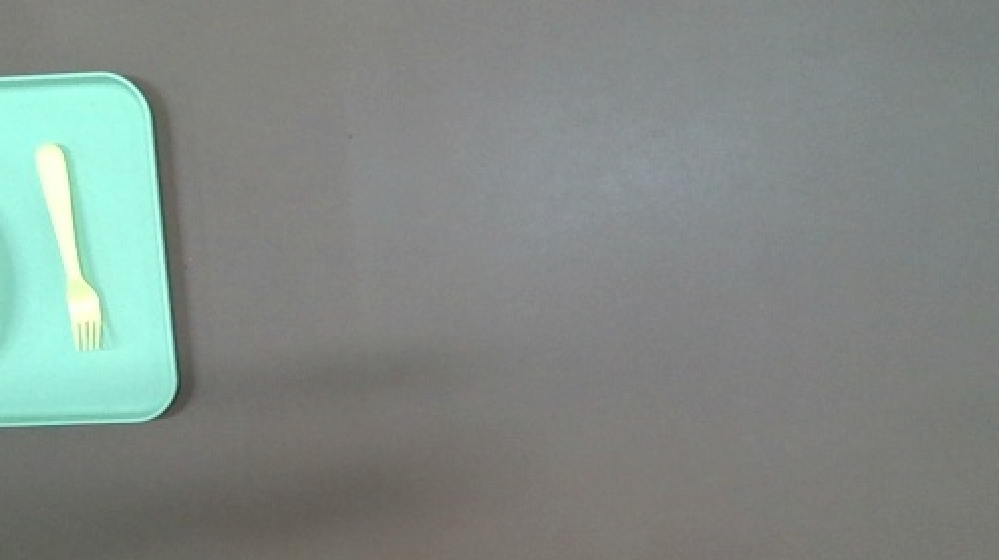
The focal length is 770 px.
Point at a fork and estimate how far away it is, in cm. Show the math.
Location: (52, 169)
Opposite edges: (49, 143), (93, 348)
Apparent size = √((93 - 49)² + (348 - 143)²) = 210 px
Physical size ≈ 15.9 cm
Distance = focal length · physical size / apparent size = 770 · 15.9 / 210 = 58.3 cm
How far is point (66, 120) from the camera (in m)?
0.58
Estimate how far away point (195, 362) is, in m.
0.61
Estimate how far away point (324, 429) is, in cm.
61.7
